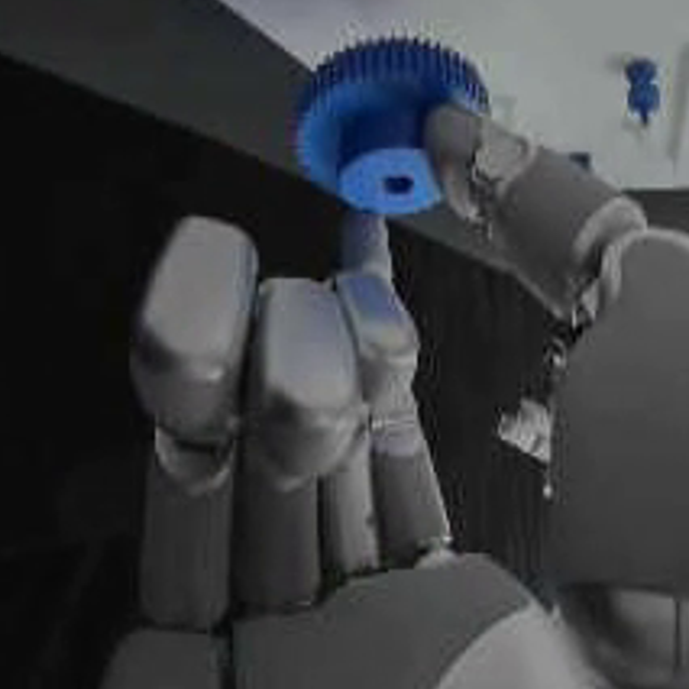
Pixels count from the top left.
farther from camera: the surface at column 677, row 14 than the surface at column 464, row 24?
no

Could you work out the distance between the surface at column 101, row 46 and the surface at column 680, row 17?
25.4 centimetres

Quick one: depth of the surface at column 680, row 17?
10.3 centimetres

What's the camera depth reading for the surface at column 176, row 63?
20.1 centimetres

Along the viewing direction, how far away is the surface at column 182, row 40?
18.2 centimetres

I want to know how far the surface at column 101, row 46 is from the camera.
18.5 centimetres

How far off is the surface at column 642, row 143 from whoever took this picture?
20.1 centimetres

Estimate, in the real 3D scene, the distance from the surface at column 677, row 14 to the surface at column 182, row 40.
20.7 centimetres

